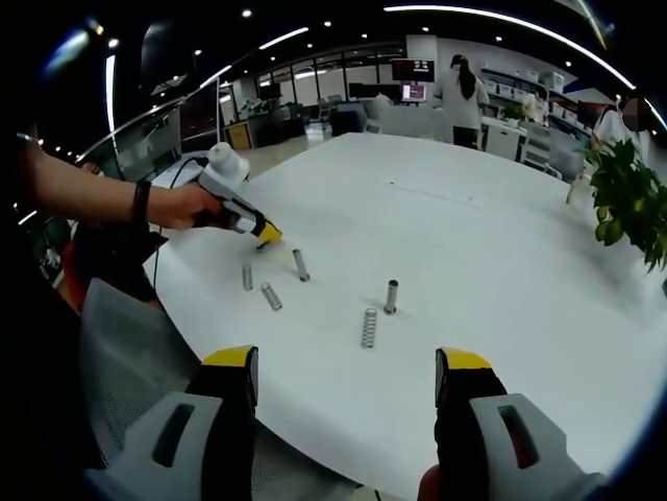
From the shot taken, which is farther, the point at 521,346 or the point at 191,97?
the point at 191,97

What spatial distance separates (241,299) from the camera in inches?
13.04

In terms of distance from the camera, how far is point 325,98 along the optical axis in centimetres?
467.5

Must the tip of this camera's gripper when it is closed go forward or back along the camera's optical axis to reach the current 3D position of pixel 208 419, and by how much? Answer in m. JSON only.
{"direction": "back", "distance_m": 0.080}

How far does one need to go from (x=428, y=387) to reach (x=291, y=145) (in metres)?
4.748

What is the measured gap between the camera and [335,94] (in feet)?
15.376

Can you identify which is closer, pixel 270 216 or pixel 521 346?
pixel 521 346

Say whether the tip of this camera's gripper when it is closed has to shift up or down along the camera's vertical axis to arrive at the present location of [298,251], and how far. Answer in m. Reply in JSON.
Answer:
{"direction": "up", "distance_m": 0.068}

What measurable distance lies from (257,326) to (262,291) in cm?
6.6

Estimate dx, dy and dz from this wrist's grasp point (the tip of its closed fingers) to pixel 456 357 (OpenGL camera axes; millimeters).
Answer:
(50, 14, 40)

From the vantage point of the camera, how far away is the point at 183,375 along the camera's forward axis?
24.2 centimetres

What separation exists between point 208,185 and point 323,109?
5597mm

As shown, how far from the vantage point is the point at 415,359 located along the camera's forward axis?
234 millimetres

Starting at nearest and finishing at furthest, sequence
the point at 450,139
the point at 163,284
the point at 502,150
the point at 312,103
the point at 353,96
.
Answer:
the point at 163,284, the point at 450,139, the point at 502,150, the point at 353,96, the point at 312,103

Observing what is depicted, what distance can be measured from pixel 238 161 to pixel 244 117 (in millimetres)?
5807

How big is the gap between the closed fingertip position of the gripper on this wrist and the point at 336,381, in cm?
13.1

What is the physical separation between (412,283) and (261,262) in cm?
26.7

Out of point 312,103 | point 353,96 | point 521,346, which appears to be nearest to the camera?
point 521,346

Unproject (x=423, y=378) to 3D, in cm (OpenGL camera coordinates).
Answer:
(9.4, -14.2, -21.4)

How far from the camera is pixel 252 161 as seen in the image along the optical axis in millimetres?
3631

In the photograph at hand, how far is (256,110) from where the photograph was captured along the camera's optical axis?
4267mm

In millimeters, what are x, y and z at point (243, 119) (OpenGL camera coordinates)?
(-2416, 3329, -4291)

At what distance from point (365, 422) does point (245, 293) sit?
0.870 feet

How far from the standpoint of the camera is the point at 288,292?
332 millimetres

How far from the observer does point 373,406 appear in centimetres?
19.9

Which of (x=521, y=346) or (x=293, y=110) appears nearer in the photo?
(x=521, y=346)

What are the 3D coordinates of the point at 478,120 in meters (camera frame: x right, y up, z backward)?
(1.526, 1.499, -1.770)
